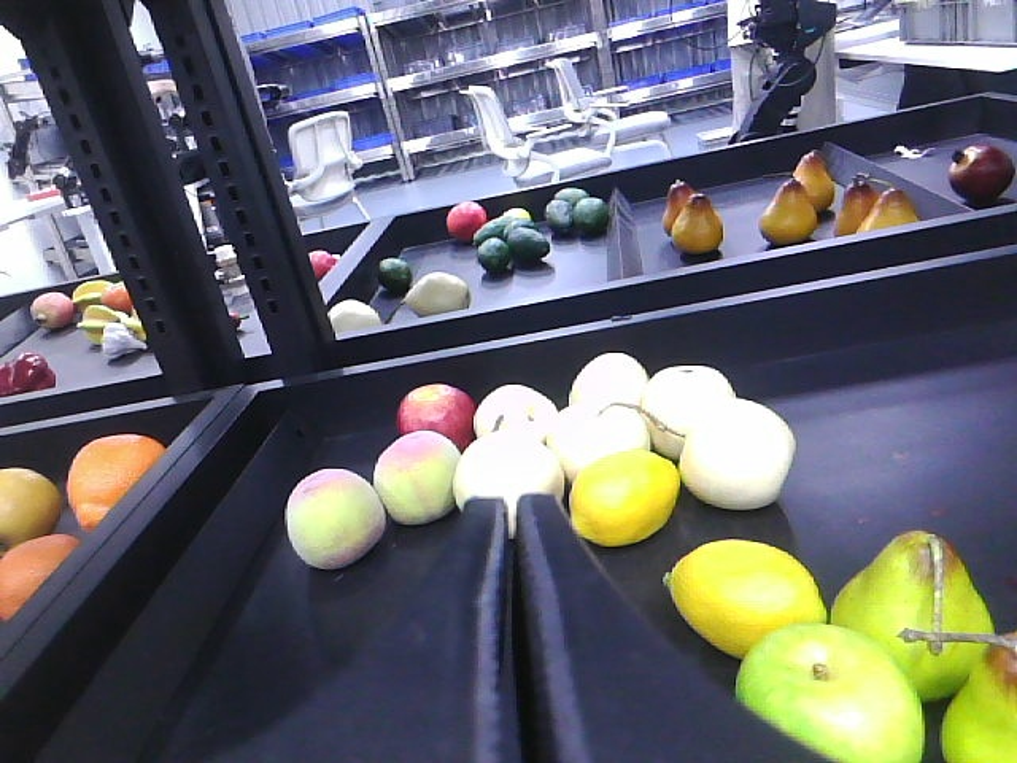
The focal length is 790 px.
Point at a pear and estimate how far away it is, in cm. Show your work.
Position in the image: (788, 221)
Opposite edges: (767, 239), (808, 198)
Size in pixels = sqrt((808 - 767)^2 + (239 - 198)^2) = 58 px
Physical size: about 7.7 cm
Depth = focal length * physical size / size in pixels = 790 * 7.7 / 58 = 104.9 cm
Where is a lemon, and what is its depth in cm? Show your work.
Position in the image: (736, 588)
Opposite edges: (684, 617), (804, 566)
Size in pixels = sqrt((804 - 684)^2 + (617 - 566)^2) = 130 px
Physical size: about 7.3 cm
Depth = focal length * physical size / size in pixels = 790 * 7.3 / 130 = 44.4 cm
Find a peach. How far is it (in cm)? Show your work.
Position in the image: (415, 469)
Opposite edges: (411, 522), (420, 431)
Size in pixels = sqrt((420 - 411)^2 + (522 - 431)^2) = 91 px
Physical size: about 7.8 cm
Depth = focal length * physical size / size in pixels = 790 * 7.8 / 91 = 67.7 cm
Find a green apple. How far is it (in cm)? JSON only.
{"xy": [820, 682], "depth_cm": 34.9}
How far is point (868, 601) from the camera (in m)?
0.399
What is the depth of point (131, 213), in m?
0.822
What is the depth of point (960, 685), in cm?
38.3
